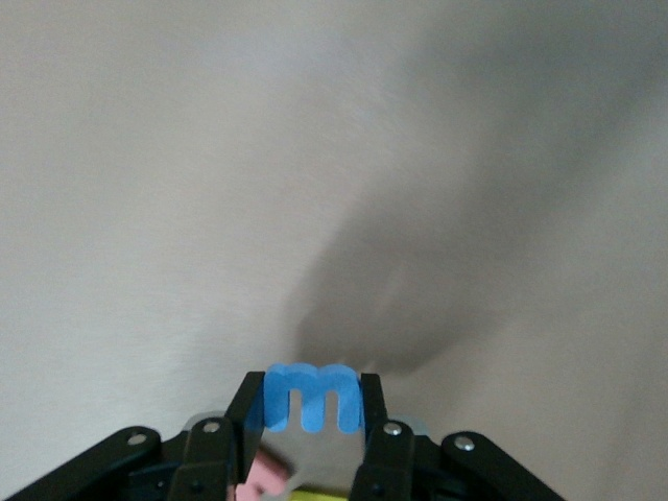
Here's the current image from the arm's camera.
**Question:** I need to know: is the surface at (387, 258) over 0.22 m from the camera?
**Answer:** no

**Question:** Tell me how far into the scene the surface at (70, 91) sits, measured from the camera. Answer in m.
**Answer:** roughly 0.174 m

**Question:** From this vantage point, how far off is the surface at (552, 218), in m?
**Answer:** roughly 0.166 m

